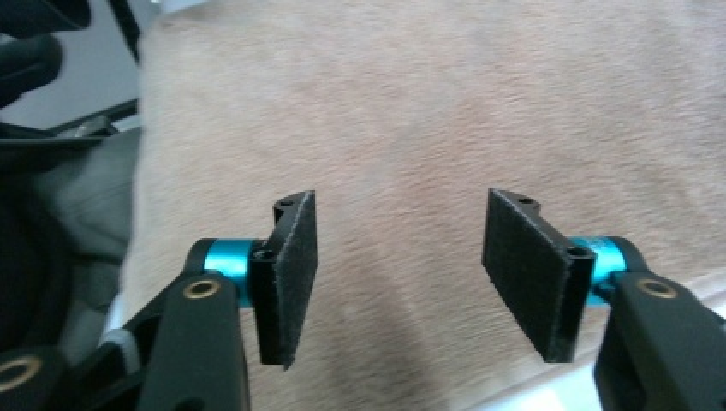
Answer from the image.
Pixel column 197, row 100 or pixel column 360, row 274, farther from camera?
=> pixel column 197, row 100
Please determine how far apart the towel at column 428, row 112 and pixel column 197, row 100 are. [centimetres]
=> 15.5
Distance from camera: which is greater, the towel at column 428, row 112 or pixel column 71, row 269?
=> pixel column 71, row 269
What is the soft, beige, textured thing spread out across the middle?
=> It looks like a towel or a similar piece of cloth.
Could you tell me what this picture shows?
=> An open robot gripper with black fingers is held over a beige cloth laid on a surface, with nothing between the fingers.
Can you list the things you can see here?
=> I can see two black gripper fingers with bright blue parts, a beige cloth on a surface, and some dark items at the left edge.
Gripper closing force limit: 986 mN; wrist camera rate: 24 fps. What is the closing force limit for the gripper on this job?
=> The gripper's closing force limit is 986 mN.
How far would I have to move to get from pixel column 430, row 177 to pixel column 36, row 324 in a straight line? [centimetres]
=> 26.7
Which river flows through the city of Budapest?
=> The Danube flows through Budapest.
